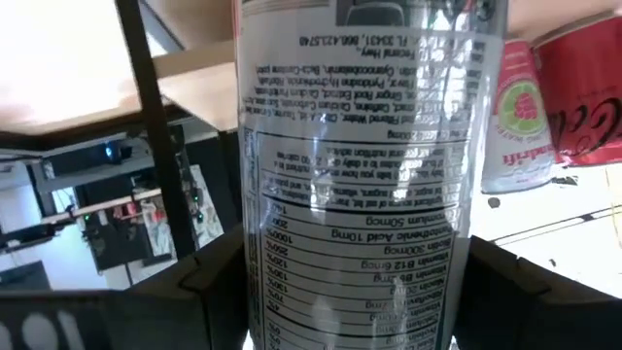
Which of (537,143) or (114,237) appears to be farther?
(114,237)

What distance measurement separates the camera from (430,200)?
62mm

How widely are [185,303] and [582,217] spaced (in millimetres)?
3182

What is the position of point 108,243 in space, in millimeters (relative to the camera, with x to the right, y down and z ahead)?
(-1368, 441, 2067)

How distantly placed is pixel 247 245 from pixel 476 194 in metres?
0.054

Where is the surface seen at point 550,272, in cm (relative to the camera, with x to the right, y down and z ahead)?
(5.1, 2.1, 6.7)

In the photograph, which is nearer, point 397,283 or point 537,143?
point 397,283

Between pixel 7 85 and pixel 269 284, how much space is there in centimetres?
31.3

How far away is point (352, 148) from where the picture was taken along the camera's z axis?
0.058 meters

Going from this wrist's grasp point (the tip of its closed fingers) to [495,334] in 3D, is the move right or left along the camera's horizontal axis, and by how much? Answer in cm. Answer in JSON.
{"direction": "right", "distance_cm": 2.9}

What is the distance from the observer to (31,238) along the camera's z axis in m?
2.080

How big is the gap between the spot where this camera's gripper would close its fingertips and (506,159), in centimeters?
19.5

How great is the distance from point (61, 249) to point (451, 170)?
2753 millimetres

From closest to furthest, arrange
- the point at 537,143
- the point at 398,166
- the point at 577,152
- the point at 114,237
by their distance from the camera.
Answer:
1. the point at 398,166
2. the point at 537,143
3. the point at 577,152
4. the point at 114,237

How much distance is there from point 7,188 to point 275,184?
2.897 metres

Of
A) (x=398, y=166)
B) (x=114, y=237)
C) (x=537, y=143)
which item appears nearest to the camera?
(x=398, y=166)

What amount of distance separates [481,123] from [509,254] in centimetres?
3.5

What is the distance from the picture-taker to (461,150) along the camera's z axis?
6.2 centimetres

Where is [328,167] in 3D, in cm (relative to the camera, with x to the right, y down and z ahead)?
(0.3, -0.2, 5.9)

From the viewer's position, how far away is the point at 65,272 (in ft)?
7.049

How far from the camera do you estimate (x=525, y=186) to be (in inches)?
9.73

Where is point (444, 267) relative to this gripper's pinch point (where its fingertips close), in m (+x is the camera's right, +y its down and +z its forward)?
(0.017, 0.001, -0.043)

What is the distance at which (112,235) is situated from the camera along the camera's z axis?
6.747ft

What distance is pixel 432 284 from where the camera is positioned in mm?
66

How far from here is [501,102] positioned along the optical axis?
238mm

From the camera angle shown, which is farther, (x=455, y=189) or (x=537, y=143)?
(x=537, y=143)

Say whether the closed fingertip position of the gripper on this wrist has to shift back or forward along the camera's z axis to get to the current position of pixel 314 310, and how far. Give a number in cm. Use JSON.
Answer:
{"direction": "back", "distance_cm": 4.4}
